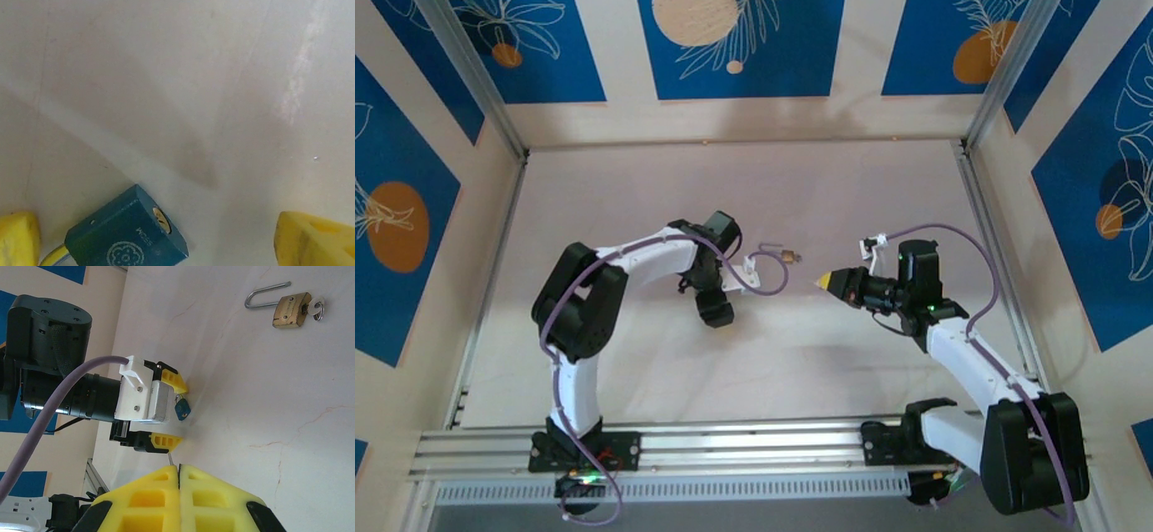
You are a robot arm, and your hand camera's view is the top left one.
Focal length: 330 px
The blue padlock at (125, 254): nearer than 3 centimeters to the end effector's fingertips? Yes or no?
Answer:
yes
